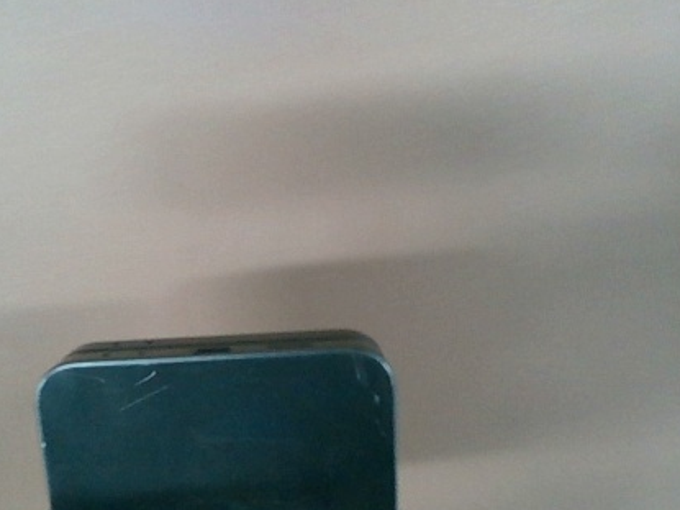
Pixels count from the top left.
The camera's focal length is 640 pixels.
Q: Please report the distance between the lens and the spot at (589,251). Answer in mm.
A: 245 mm
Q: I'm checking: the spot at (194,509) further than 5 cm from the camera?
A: Yes
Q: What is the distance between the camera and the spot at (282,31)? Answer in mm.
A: 209 mm
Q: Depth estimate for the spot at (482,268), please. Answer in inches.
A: 9 in
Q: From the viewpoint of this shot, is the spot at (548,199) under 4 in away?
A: No
